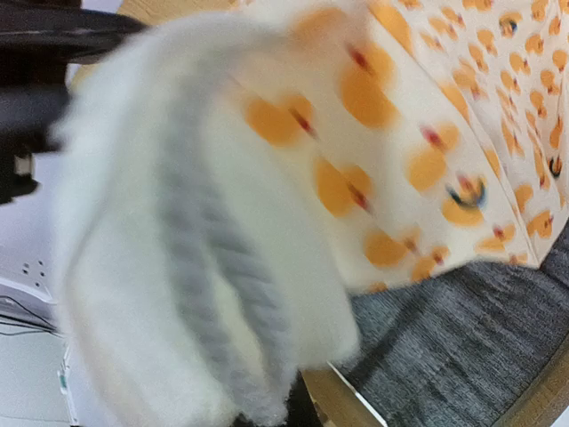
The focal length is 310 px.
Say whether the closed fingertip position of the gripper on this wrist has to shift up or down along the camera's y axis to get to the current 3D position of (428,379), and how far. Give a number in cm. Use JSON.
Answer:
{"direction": "down", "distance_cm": 4.5}

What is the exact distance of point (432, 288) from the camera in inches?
6.57

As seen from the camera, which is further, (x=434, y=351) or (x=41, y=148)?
(x=434, y=351)

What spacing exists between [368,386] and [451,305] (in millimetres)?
74

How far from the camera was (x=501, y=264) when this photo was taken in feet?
0.467

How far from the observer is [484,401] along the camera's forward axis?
117 mm

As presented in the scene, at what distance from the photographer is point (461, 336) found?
14.4 centimetres

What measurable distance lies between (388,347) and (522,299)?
88 mm

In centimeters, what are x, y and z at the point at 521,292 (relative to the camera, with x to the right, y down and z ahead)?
(13.3, 4.3, 12.7)

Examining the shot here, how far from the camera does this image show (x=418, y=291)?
17.3 cm

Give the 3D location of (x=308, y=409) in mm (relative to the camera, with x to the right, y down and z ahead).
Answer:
(7, 47, 63)

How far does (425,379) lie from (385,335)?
0.040 meters

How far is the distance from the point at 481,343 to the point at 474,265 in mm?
47

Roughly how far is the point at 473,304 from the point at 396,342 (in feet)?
0.178

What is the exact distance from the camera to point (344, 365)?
18.7 cm

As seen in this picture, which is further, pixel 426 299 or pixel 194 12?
pixel 194 12

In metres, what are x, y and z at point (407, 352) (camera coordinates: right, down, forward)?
(0.080, 0.085, 0.163)

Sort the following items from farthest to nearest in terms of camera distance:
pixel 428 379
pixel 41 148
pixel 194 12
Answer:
pixel 194 12, pixel 428 379, pixel 41 148

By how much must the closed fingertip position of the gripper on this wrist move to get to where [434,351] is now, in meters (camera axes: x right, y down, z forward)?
(0.093, 0.029, 0.059)

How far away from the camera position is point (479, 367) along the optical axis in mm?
127

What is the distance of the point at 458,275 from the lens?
0.158 m

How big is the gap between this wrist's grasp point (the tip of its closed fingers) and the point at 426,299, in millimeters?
118

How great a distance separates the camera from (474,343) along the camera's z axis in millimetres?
136

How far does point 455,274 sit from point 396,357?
6.3 centimetres

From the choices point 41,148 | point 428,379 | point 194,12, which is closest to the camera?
point 41,148

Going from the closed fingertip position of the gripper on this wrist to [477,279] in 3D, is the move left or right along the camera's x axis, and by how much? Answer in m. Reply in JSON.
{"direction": "right", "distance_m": 0.117}
